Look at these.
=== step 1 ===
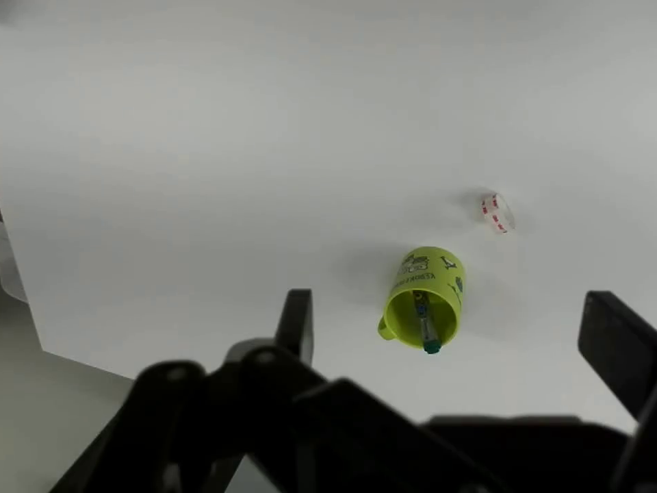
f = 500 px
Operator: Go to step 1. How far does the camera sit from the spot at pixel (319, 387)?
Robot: 3.8 inches
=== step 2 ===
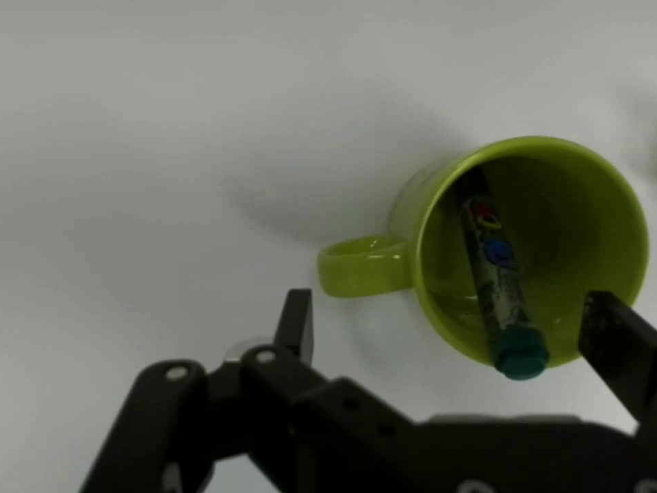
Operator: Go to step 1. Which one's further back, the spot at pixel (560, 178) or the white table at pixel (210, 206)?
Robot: the white table at pixel (210, 206)
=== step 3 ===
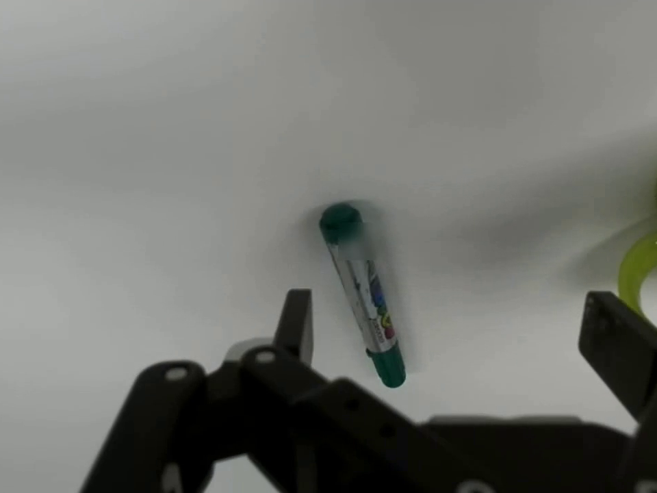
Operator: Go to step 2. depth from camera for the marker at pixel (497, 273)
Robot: 7.3 inches
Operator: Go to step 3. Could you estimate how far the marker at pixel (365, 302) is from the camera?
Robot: 9.8 inches
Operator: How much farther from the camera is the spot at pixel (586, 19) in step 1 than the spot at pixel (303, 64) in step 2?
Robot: 7.6 inches
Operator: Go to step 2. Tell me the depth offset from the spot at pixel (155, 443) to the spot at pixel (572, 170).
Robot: 3.9 inches
